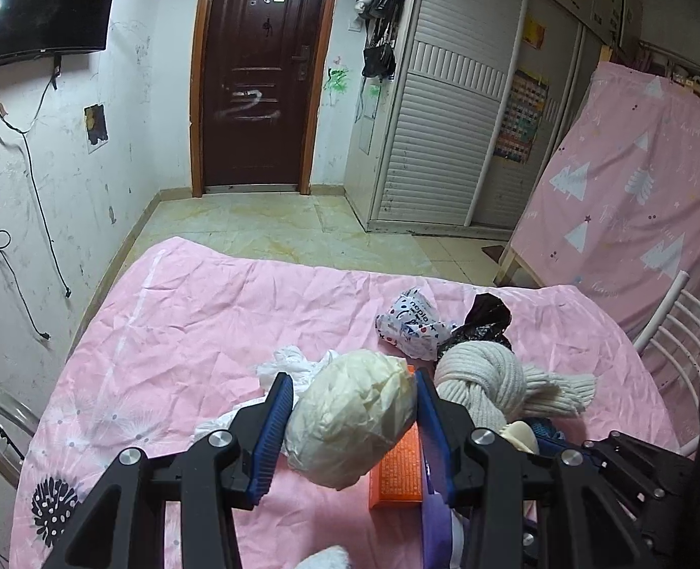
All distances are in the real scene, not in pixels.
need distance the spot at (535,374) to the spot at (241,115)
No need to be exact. 2.3 m
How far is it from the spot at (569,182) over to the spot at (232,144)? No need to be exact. 2.1 m
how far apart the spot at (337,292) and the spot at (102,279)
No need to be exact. 1.5 m
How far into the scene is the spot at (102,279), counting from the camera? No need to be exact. 1.2 m
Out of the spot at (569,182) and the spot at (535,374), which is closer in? the spot at (535,374)
